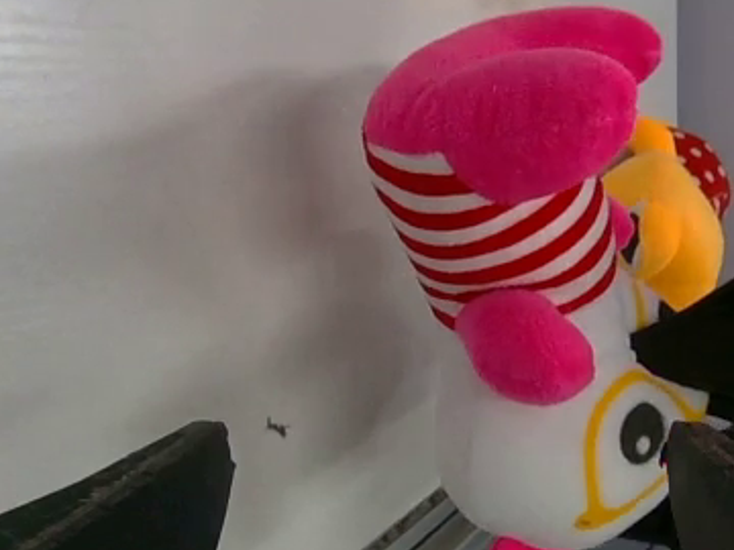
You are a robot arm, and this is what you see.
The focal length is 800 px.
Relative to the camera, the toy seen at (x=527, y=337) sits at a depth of 0.212 meters.
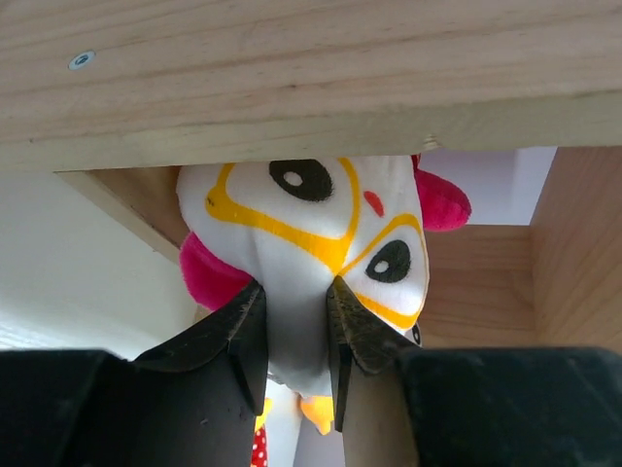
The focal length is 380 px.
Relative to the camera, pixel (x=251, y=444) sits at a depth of 0.099 meters.
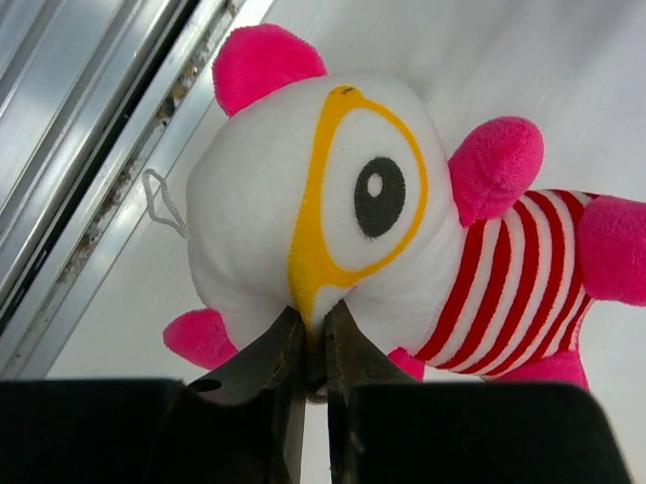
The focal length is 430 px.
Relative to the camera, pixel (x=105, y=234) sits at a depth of 0.241 meters.
